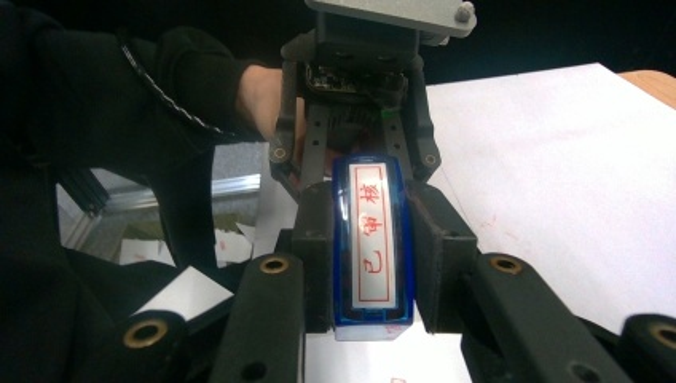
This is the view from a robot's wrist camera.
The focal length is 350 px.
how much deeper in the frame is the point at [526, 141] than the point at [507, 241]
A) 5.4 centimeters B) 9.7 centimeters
B

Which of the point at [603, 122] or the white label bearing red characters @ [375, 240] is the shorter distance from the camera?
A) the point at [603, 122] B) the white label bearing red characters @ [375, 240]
B

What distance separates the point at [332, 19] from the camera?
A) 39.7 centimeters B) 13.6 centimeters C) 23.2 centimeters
B

